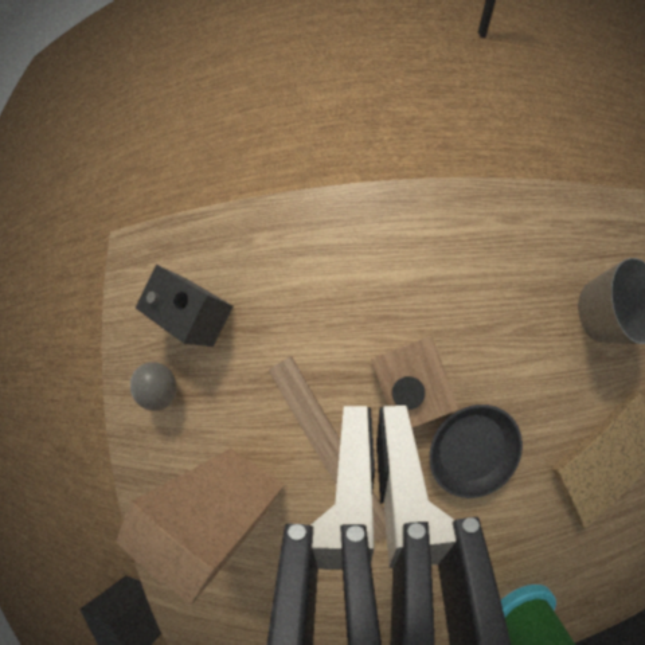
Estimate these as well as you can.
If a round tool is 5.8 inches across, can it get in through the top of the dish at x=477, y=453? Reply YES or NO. NO
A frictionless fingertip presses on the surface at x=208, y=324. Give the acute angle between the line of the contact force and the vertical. approximately 90 deg
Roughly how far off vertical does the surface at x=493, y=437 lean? approximately 90 deg
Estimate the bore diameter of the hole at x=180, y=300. approximately 0.7 inches
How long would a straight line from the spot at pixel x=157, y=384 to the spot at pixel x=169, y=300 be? approximately 3.6 inches
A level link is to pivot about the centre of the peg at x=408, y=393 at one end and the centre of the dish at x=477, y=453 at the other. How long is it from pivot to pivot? approximately 3.9 inches
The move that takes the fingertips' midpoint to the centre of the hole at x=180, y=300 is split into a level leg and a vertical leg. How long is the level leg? approximately 8.1 inches
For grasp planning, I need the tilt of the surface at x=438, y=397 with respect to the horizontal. approximately 0 deg
